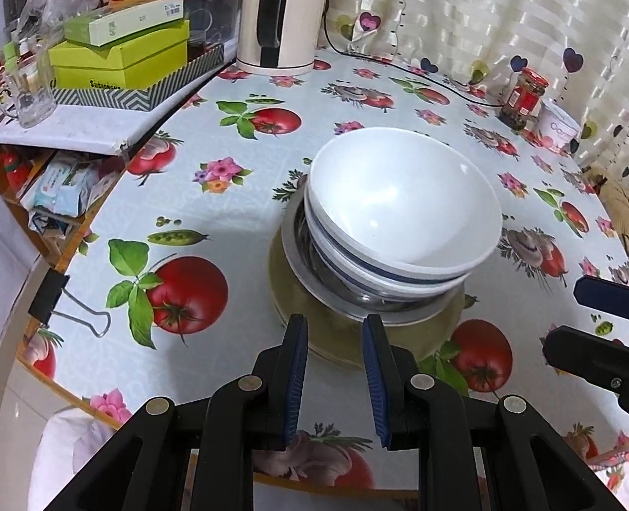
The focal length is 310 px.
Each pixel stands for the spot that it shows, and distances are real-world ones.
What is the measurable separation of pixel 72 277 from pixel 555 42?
0.942m

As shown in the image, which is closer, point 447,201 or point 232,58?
point 447,201

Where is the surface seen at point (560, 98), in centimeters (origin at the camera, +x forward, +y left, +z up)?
(51.2, -61.8, 39.7)

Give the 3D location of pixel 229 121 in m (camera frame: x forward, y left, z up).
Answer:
(0.352, 0.110, 0.168)

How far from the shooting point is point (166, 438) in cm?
5.7

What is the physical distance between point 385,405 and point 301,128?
35.0cm

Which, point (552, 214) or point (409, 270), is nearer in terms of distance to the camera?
point (409, 270)

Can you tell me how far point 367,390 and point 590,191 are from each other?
61.2 cm

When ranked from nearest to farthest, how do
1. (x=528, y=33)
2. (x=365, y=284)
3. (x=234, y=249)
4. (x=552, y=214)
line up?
1. (x=365, y=284)
2. (x=234, y=249)
3. (x=552, y=214)
4. (x=528, y=33)

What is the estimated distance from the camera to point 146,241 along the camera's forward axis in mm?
239

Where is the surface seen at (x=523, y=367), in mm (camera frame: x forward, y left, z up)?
(213, -183, -101)

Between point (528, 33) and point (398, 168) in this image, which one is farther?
point (528, 33)

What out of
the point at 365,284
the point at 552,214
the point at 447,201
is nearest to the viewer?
the point at 365,284

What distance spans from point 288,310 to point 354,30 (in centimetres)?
65.2

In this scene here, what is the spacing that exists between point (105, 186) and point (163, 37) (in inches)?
14.10

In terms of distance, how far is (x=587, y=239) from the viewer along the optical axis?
0.336 m

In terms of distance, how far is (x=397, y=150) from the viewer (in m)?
0.182

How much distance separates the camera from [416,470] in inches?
6.39

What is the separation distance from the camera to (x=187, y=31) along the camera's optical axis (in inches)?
14.62

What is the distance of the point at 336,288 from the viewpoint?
0.167 meters

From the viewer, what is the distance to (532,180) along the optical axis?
15.42 inches

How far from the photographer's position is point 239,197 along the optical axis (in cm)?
28.1

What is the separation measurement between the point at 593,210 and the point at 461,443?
1.981 ft
